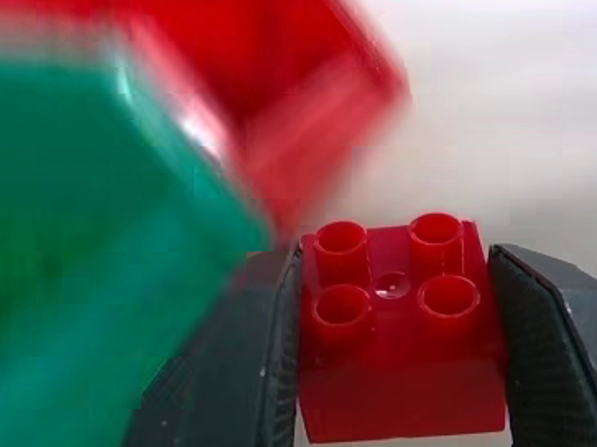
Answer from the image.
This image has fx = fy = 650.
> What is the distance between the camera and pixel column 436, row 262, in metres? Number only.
0.095
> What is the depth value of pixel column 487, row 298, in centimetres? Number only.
9.1
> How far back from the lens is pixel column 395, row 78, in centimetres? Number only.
27.9
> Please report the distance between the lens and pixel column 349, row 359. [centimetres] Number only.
8.6
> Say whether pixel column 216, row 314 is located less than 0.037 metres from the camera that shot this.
nope
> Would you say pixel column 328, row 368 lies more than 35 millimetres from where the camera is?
yep
